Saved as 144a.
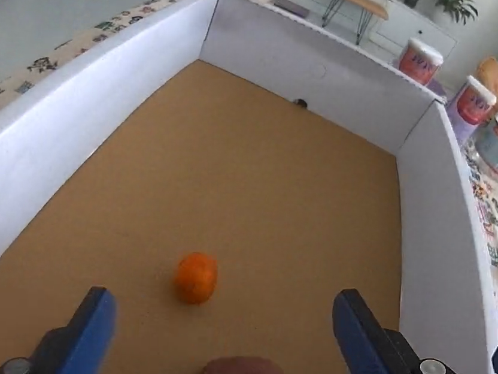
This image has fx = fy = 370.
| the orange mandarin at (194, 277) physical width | 3 cm |
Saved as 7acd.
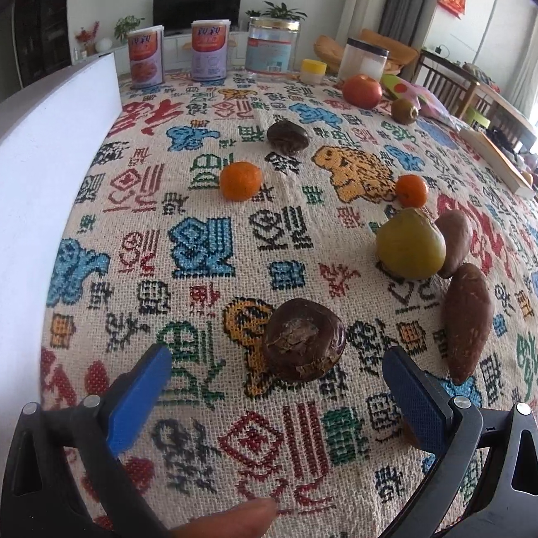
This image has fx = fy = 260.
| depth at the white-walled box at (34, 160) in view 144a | 21 cm |
